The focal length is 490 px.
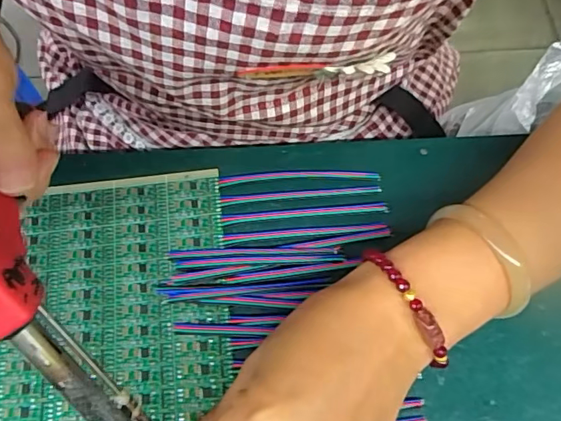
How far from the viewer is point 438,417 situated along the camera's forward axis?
0.259 m

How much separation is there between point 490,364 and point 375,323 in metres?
0.095

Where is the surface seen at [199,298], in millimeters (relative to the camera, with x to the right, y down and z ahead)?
(-46, 49, 272)

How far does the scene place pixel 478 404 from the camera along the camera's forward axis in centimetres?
26.1

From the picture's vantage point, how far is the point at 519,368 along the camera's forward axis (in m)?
0.267

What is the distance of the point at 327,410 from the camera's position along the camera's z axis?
19.2cm

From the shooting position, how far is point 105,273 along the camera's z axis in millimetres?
283

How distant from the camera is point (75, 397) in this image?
200 millimetres

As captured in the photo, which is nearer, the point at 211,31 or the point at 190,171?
the point at 211,31

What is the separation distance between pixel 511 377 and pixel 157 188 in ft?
0.746

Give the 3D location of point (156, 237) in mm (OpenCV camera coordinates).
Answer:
(-75, 16, 290)

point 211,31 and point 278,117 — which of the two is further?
point 278,117

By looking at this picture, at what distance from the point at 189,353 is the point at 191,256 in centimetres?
5.5

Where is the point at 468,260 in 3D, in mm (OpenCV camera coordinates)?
(85, 23, 227)

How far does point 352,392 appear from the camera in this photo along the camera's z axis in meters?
0.201

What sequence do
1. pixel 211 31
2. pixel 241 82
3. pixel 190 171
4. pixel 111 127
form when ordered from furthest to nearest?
1. pixel 111 127
2. pixel 190 171
3. pixel 241 82
4. pixel 211 31

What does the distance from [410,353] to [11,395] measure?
21.1 cm

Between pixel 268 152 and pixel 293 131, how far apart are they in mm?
48

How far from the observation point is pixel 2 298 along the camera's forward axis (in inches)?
6.76

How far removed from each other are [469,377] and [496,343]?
2.5cm

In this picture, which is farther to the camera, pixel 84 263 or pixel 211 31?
pixel 84 263

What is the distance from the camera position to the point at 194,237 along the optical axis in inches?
11.40

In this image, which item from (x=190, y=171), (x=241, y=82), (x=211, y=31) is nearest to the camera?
(x=211, y=31)
